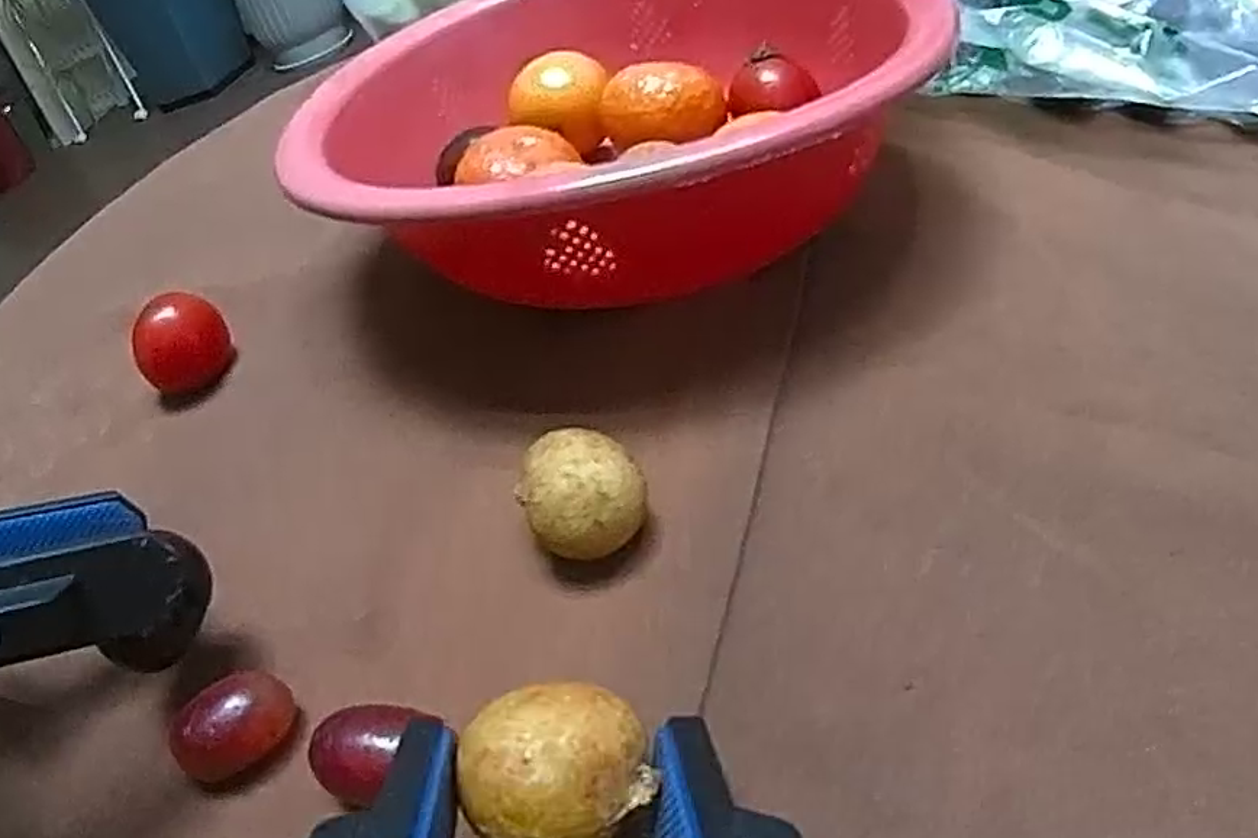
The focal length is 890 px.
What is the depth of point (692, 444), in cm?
19.3
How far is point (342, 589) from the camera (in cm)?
19.4
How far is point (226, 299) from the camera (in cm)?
30.5
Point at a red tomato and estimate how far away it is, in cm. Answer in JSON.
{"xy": [181, 341], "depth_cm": 25.2}
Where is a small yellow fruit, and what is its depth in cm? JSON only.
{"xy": [584, 490], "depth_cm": 16.6}
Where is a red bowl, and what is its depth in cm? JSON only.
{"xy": [680, 222], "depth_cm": 18.5}
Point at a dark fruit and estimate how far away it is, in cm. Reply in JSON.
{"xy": [229, 727], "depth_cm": 16.1}
